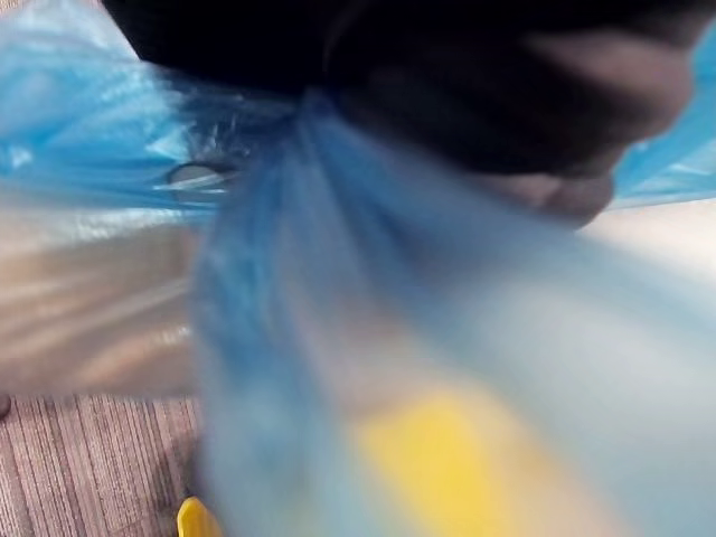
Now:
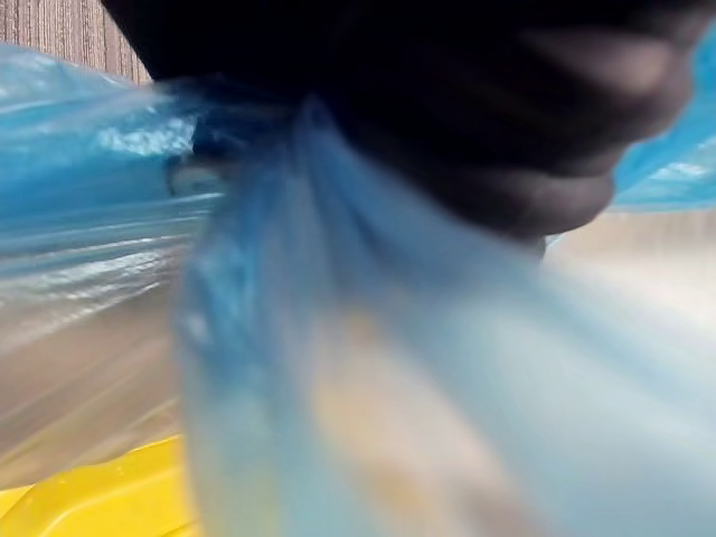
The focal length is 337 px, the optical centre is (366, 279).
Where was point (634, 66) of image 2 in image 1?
on the gripper
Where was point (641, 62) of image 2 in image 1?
on the gripper
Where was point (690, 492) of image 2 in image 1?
out of view
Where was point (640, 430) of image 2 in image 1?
out of view
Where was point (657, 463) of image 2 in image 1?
out of view
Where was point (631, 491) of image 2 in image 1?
out of view
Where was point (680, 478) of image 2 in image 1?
out of view
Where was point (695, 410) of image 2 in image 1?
out of view
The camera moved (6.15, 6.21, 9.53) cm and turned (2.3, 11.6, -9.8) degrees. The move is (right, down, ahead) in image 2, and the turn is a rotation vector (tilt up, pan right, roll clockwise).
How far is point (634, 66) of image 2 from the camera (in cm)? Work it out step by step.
Same point in image 1: it moves with the camera, so can't triangulate
Estimated depth ≈ 4.6 cm
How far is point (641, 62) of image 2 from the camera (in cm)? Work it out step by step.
Same point in image 1: it moves with the camera, so can't triangulate
Estimated depth ≈ 4.5 cm
